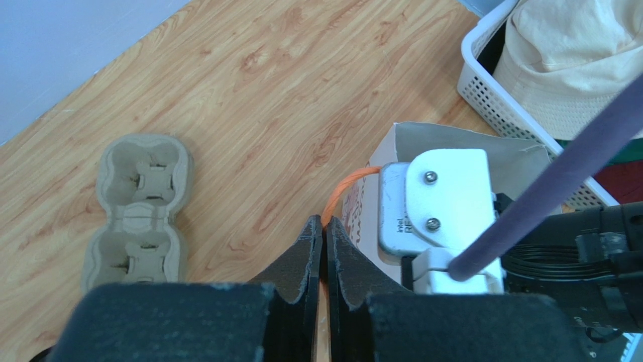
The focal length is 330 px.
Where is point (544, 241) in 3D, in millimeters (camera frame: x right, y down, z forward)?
(110, 29, 163)

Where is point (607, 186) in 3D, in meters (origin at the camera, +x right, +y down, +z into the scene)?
(0.366, 0.003, 0.420)

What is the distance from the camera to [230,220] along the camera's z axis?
1.504 ft

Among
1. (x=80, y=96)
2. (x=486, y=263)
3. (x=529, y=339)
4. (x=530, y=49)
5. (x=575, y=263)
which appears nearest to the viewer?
(x=529, y=339)

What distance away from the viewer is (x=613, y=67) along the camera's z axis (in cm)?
37.8

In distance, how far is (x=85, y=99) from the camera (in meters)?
0.478

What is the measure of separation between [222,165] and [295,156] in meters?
0.107

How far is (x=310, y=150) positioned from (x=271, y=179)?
0.074m

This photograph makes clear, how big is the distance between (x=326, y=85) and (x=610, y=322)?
1.508 feet

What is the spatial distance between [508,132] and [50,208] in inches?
26.33

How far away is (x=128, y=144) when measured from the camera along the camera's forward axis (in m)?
0.407

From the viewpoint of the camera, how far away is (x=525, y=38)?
0.424m

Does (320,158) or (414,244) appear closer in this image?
(414,244)

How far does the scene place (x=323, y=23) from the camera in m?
0.557

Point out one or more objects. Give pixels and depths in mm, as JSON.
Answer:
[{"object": "white basket", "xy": [483, 83], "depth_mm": 464}]

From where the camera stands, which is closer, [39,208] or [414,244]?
[414,244]

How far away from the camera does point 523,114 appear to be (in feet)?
1.405

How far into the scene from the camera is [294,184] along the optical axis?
48.2cm
